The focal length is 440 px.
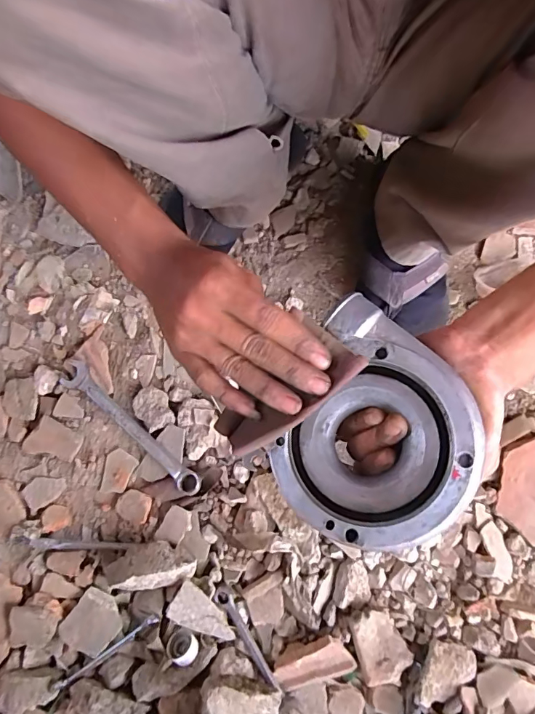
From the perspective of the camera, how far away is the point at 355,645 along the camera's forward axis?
445 millimetres

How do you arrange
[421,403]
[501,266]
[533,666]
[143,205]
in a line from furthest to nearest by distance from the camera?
[501,266]
[533,666]
[143,205]
[421,403]

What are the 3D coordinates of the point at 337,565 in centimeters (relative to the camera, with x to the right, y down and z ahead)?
(7.5, 22.2, 47.3)

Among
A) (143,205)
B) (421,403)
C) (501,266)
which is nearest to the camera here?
(421,403)

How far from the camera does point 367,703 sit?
43.5cm

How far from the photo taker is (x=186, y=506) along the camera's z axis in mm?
487

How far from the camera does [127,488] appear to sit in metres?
0.498

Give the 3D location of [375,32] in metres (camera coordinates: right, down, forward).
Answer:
(0.085, -0.254, 0.348)

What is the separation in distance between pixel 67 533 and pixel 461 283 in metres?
0.540

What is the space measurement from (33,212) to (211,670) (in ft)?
1.851

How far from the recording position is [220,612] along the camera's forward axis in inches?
17.57

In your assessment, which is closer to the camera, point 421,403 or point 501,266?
point 421,403

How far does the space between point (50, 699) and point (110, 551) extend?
0.144 meters

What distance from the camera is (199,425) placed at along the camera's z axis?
49.7cm

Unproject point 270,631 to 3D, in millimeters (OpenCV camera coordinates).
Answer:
(3, 280, 453)

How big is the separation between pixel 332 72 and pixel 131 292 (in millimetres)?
322

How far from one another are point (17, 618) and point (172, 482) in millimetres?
199

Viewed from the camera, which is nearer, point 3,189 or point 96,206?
point 96,206

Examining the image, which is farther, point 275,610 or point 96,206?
point 275,610

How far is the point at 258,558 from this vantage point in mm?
473

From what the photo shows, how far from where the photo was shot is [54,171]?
1.098ft

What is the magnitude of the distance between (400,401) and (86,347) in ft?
1.275

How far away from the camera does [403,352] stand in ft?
0.907
